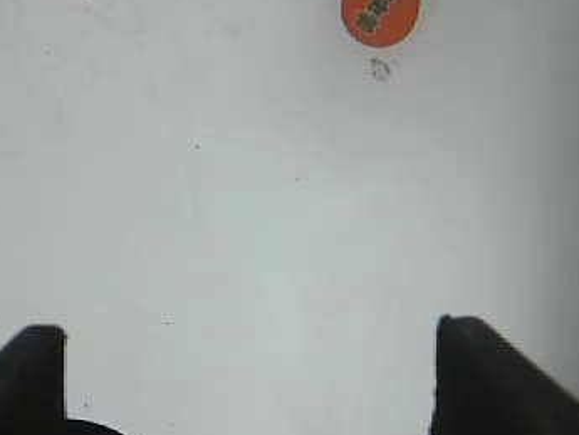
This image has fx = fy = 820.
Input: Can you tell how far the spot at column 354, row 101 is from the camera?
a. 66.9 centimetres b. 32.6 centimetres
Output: b.
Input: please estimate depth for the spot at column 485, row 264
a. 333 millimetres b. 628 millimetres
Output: a.
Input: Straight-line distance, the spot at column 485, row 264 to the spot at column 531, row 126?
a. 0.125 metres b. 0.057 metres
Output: b.
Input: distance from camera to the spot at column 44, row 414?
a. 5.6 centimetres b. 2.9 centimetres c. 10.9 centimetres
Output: c.
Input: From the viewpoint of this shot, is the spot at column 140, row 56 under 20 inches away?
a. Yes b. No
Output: a.
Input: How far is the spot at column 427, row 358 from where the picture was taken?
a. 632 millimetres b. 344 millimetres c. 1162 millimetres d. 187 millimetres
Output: b.
